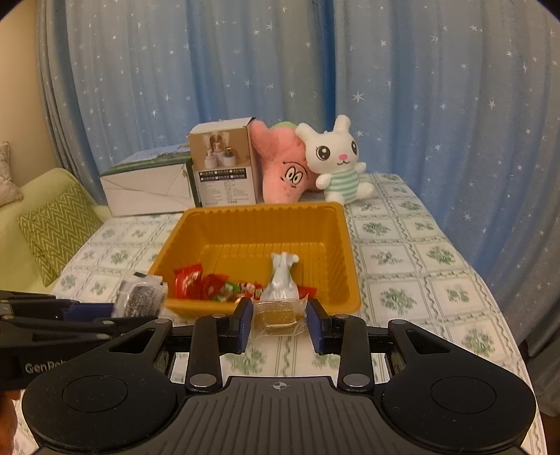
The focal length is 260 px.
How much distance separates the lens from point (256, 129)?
0.51 meters

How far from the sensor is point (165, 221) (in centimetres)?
55.9

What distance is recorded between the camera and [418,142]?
0.65 m

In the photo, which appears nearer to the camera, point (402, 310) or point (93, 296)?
point (402, 310)

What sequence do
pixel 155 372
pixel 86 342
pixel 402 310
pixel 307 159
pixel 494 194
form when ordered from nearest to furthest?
pixel 155 372, pixel 86 342, pixel 402 310, pixel 307 159, pixel 494 194

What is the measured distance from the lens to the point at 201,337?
7.8 centimetres

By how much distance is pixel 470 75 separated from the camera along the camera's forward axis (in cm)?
45.9

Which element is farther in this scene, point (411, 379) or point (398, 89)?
point (398, 89)

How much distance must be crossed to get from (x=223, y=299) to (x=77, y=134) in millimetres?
1348

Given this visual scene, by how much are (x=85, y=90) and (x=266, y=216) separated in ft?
4.00

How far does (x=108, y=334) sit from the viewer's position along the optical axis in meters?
0.11

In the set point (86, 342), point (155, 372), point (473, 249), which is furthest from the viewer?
point (473, 249)

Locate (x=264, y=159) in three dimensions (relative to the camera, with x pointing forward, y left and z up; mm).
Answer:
(556, 34, 181)

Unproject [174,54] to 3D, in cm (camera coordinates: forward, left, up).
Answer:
(66.3, 35.5, 63.6)

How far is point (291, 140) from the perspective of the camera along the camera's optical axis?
0.53 metres

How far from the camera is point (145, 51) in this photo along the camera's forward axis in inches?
26.05

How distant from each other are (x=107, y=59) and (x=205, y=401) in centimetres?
129.2

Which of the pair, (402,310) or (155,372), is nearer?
(155,372)

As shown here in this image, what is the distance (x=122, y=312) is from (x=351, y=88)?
67.5 cm

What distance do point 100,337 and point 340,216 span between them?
0.34 meters

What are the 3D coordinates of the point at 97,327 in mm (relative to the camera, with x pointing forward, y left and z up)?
(109, 97, -46)

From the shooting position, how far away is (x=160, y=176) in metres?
0.54

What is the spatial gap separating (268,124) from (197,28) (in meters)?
0.45
